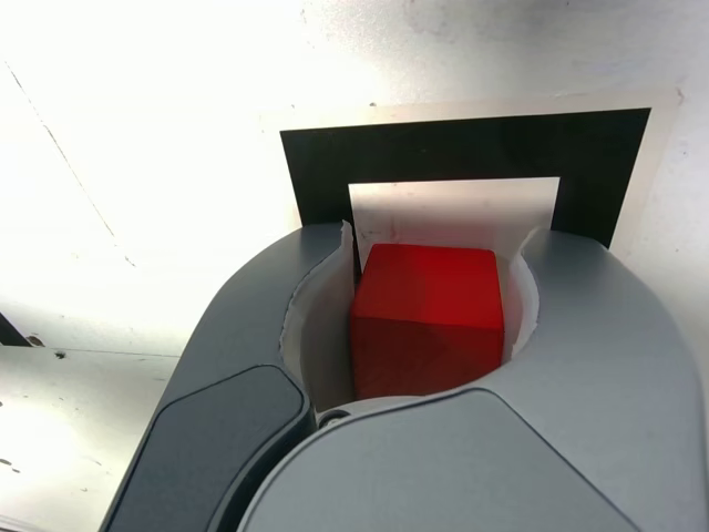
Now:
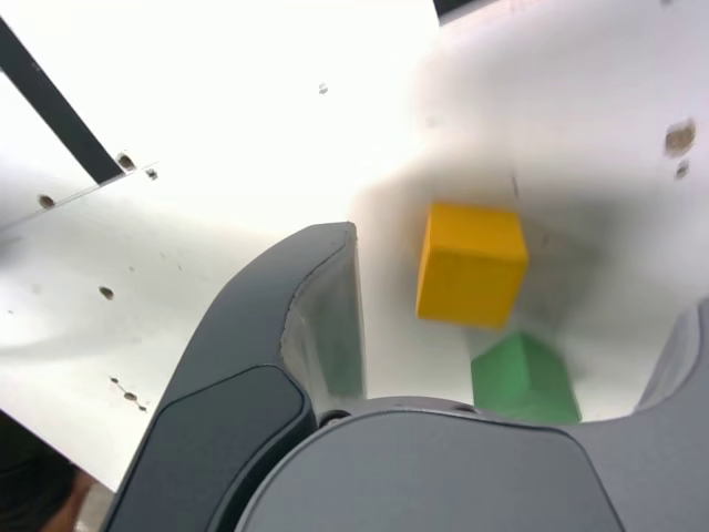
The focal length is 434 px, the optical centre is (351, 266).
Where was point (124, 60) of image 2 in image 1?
[48, 290]
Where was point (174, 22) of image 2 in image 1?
[103, 287]
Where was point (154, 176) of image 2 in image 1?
[63, 357]
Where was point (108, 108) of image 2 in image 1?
[24, 308]
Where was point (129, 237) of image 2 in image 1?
[28, 379]
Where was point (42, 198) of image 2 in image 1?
out of view
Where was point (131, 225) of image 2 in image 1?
[32, 374]
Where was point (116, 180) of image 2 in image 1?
[23, 347]
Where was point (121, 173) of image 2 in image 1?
[29, 345]
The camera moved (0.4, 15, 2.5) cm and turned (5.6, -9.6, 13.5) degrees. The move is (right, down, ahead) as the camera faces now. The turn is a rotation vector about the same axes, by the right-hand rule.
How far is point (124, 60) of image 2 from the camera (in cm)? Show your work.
Same point in image 1: (48, 290)
Lens distortion: small
Corrected for the turn = (48, 290) rotated by (-5.6, 9.6, -13.5) degrees = (158, 385)
Shift in y = 385 − 60 = 325 px
Pixels from centre = 385 − 266 = 119 px
Depth = (focal length × move down − pixels from centre × move ahead) ÷ shift = (434 × 15 − 119 × 2.5) ÷ 325 = (6510 − 297.5) ÷ 325 = 6212.5 ÷ 325 = 19.1 cm
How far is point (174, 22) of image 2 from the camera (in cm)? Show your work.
Same point in image 1: (103, 287)
Lens distortion: small
Corrected for the turn = (103, 287) rotated by (-5.6, 9.6, -13.5) degrees = (204, 372)
Shift in y = 372 − 22 = 350 px
Pixels from centre = 372 − 266 = 106 px
Depth = (focal length × move down − pixels from centre × move ahead) ÷ shift = (434 × 15 − 106 × 2.5) ÷ 350 = (6510 − 265) ÷ 350 = 6245 ÷ 350 = 17.8 cm
